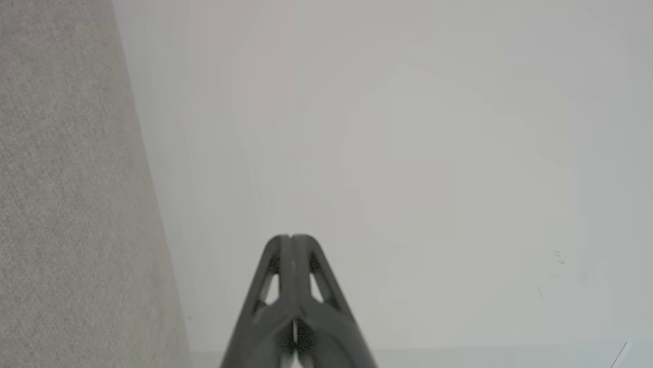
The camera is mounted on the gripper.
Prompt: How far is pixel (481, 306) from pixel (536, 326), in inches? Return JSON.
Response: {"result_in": 4.3}

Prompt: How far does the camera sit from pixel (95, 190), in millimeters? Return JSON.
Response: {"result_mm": 284}

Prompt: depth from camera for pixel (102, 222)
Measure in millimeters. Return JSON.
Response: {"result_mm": 291}

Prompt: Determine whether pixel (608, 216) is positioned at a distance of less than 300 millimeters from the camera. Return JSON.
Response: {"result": false}

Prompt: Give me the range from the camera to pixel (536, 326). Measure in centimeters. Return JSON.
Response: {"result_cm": 76.3}

